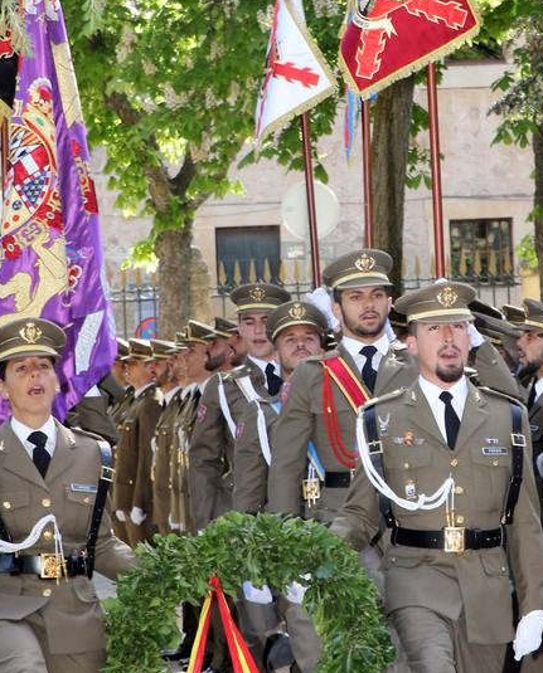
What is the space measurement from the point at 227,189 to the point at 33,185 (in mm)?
22790

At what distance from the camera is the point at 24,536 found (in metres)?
11.1

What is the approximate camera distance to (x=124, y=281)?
4423 cm

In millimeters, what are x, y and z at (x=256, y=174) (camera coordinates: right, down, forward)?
(-264, -2842, 56260)

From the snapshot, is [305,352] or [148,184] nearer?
[305,352]

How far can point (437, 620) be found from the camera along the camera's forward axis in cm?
1131

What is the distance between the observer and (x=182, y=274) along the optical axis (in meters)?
39.6

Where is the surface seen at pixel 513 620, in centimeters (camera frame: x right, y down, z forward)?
(89, 104, 1176)

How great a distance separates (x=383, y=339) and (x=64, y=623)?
12.8 ft

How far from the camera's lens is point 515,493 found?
1168cm

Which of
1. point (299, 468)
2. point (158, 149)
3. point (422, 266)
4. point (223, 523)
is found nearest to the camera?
point (223, 523)

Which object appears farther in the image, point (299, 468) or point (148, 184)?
point (148, 184)

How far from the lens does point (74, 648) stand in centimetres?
1090

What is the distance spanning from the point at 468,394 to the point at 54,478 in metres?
1.65

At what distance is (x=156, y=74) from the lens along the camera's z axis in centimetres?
2964

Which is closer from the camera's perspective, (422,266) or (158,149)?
(158,149)

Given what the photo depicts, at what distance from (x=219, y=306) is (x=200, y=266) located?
3.74 meters

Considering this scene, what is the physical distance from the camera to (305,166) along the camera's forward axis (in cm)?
1861

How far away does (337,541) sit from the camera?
11.3 m

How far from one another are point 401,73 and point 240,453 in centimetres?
249

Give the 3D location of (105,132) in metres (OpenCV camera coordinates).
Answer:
(-1.92, -2.35, 37.13)

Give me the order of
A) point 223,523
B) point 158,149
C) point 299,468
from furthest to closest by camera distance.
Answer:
point 158,149, point 299,468, point 223,523

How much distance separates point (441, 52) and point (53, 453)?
22.1ft
